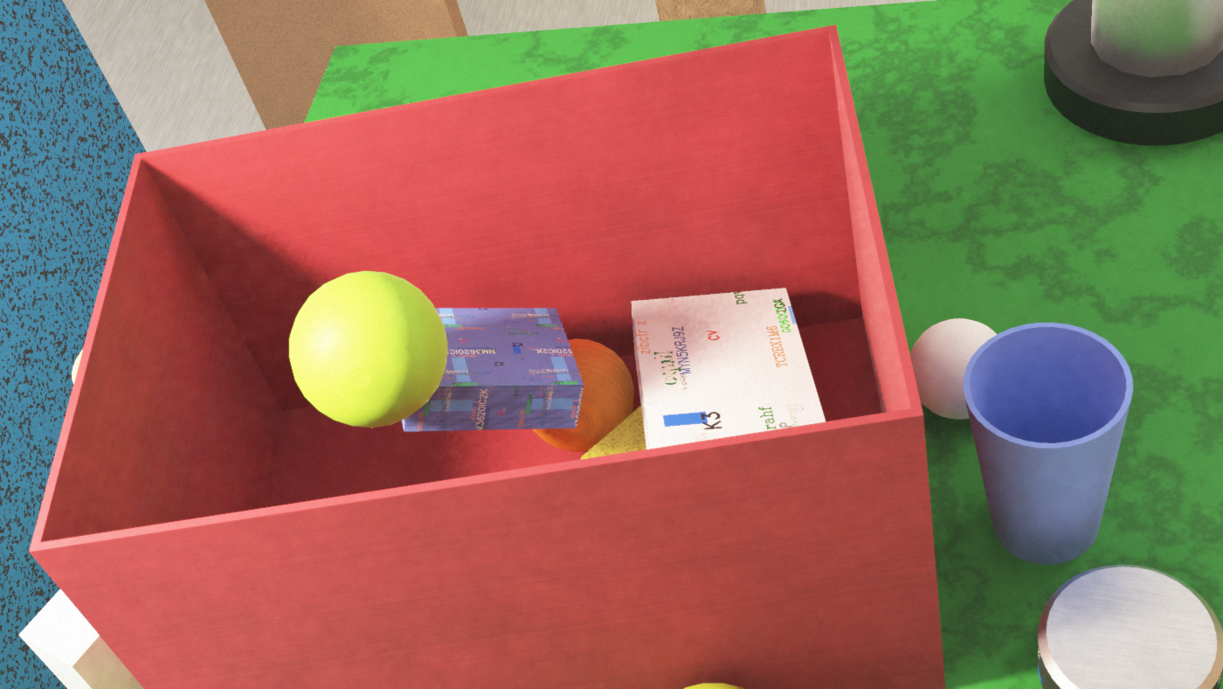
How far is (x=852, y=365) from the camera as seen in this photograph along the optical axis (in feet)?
3.02

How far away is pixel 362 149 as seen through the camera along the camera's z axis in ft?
2.73

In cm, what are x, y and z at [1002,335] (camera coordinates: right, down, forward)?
(19.4, -0.5, 76.7)

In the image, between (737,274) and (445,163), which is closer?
(445,163)

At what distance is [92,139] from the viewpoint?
4.308ft

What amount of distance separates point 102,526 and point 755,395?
0.33 metres

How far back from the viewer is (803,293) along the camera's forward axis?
926 millimetres

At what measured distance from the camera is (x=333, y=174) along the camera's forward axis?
2.771 ft

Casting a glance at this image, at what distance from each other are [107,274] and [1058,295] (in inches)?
21.40

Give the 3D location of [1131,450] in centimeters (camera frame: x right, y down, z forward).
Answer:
(28.5, 5.8, 84.4)

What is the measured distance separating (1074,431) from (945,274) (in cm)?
18.0

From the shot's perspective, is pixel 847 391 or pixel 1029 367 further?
pixel 847 391

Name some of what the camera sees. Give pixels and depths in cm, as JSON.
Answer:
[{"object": "cup", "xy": [1047, 407], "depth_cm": 80.1}]

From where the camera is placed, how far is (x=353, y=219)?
869mm

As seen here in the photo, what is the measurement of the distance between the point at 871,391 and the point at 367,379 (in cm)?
32.0

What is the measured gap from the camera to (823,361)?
926 millimetres

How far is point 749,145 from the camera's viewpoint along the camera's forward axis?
840 mm
